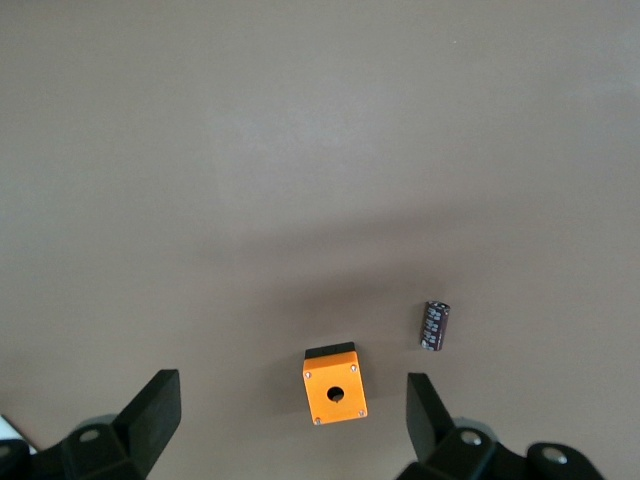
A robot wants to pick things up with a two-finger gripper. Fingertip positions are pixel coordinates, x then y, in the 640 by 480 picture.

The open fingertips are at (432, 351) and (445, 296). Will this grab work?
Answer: Yes

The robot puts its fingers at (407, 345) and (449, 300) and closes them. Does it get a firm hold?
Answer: No

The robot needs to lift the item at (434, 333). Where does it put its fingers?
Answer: [[415, 320], [448, 326]]

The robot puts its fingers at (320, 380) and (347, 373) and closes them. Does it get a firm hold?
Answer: No

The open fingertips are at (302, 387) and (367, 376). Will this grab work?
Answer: Yes

